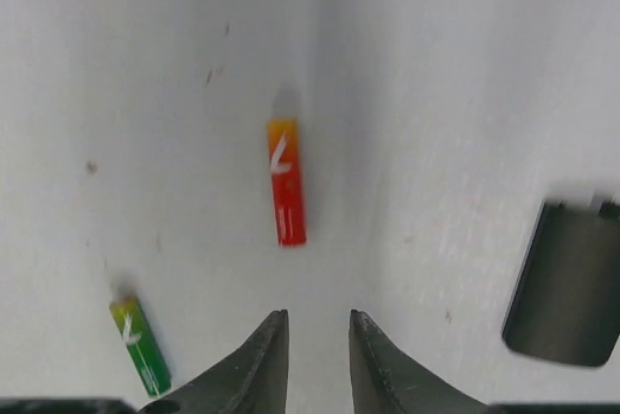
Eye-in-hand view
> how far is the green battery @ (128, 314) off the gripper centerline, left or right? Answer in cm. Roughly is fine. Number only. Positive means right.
-7
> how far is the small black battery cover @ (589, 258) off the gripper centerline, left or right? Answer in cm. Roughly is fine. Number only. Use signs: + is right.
9
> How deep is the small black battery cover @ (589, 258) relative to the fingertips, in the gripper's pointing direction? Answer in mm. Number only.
19
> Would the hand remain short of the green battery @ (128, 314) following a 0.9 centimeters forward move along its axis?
yep
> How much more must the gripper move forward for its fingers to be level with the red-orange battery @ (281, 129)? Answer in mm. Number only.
49
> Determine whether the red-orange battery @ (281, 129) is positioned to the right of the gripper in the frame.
nope
